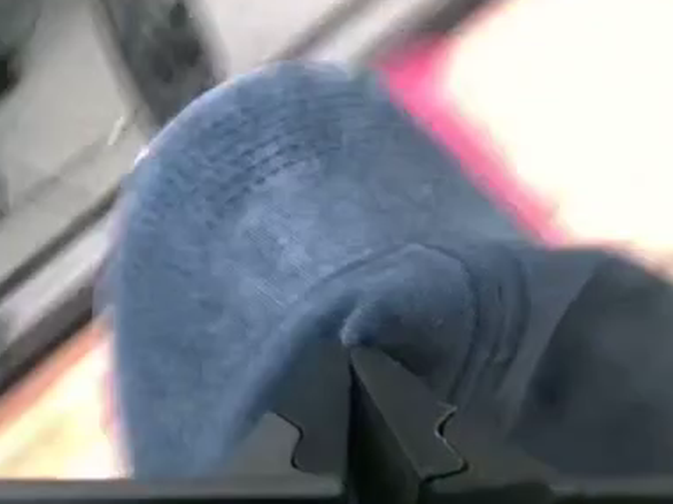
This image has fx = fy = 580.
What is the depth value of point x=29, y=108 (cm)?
Point x=29, y=108 sits about 184.7 centimetres away.
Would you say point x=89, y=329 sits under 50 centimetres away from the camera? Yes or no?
Yes.
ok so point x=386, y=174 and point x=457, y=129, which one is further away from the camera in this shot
Point x=457, y=129 is more distant.
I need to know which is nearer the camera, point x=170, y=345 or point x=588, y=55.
point x=170, y=345
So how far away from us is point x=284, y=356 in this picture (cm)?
Estimated at 10.6 centimetres.
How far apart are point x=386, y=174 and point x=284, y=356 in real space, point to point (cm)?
I'd say 5.1 centimetres.
